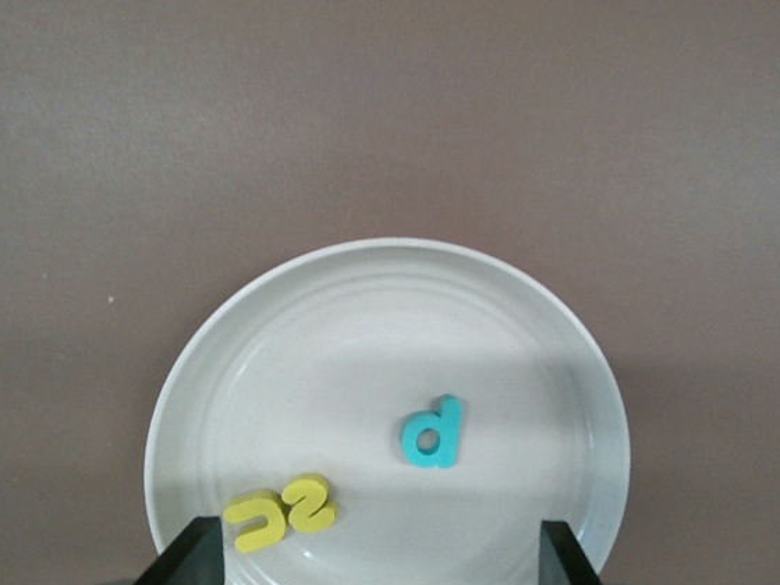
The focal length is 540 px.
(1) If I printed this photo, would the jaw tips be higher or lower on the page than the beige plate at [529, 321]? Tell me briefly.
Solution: In the photo, the jaw tips appear lower than the beige plate at [529, 321].
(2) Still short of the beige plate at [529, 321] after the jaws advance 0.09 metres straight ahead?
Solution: No.
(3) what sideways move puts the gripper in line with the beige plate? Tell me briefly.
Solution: 0.057 metres right, more or less.
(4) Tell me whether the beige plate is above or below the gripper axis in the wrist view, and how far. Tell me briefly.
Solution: Just 0.059 metres up.
